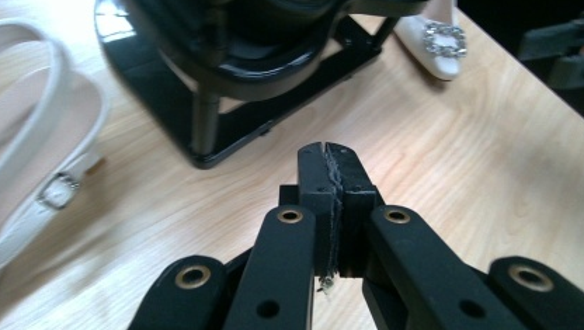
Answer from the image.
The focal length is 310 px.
the spot at <118, 157> depth value: 223 mm
est. distance the spot at <76, 302> to the spot at <271, 45>: 186 mm
the spot at <271, 45> range from camera: 167 mm
est. distance the spot at <438, 124> to the spot at <93, 221>: 345 mm
proximity winner the spot at <93, 221> vs the spot at <479, 76>: The spot at <93, 221>
